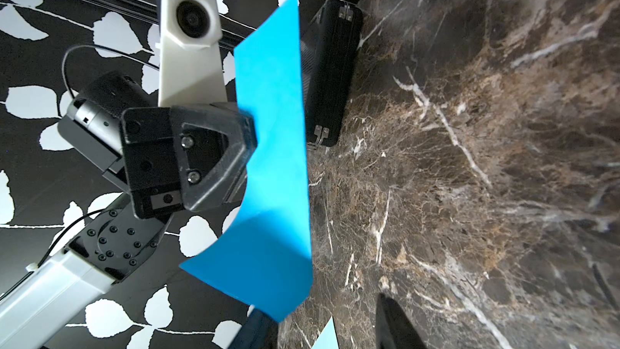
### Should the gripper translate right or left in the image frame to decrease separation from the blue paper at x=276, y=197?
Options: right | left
left

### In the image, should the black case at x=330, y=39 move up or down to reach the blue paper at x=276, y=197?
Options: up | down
down

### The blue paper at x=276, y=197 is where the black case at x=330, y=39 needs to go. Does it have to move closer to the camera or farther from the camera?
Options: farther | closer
closer

